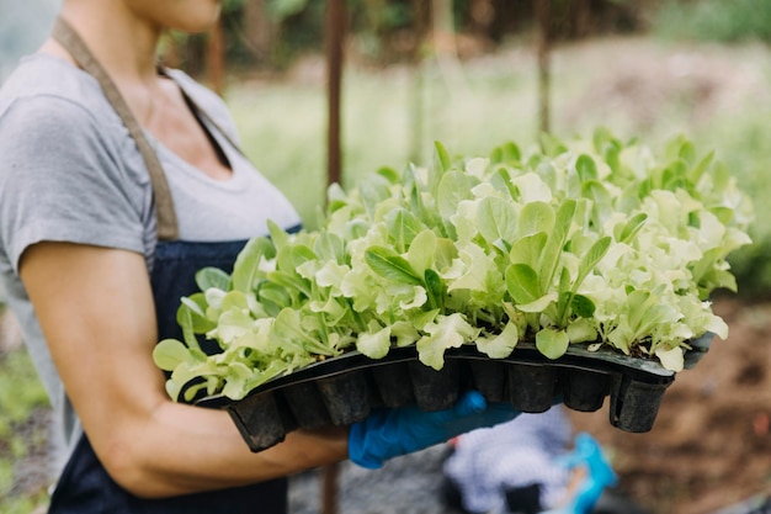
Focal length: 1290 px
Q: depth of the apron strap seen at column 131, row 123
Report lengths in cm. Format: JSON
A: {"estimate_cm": 123.4}
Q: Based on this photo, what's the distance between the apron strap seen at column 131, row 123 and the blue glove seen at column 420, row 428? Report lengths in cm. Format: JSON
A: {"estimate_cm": 40.5}
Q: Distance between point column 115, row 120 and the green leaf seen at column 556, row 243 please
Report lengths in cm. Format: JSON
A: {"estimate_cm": 47.2}
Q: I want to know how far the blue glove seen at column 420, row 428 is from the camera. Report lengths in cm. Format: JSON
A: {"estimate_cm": 112.6}
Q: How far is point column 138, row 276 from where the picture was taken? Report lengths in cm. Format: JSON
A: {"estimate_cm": 118.0}
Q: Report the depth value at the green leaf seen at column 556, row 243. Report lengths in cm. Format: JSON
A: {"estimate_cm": 97.4}
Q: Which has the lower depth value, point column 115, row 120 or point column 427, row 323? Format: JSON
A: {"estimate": "point column 427, row 323"}
